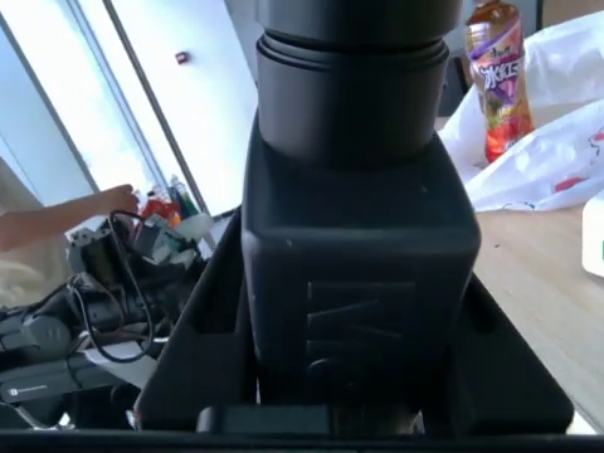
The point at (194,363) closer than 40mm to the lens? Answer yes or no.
No.
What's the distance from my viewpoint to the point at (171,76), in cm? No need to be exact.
Approximately 285cm.
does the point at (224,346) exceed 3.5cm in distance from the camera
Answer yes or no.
Yes.
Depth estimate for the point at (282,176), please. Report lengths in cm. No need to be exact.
Approximately 7cm.
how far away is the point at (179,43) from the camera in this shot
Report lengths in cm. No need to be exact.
Approximately 278cm.
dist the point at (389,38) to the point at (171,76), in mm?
Approximately 3110mm.
